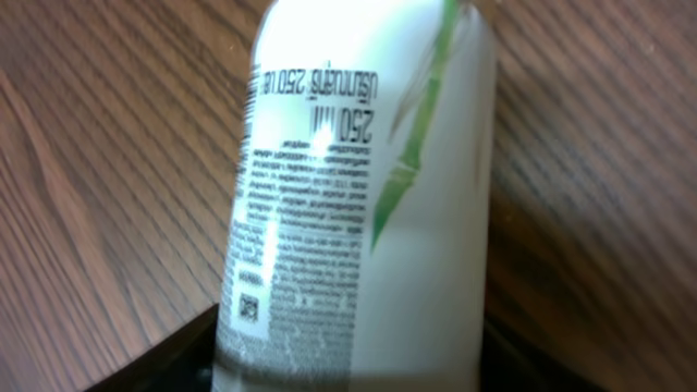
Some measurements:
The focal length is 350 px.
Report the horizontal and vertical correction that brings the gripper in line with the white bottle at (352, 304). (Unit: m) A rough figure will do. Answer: right by 0.00 meters, up by 0.03 meters
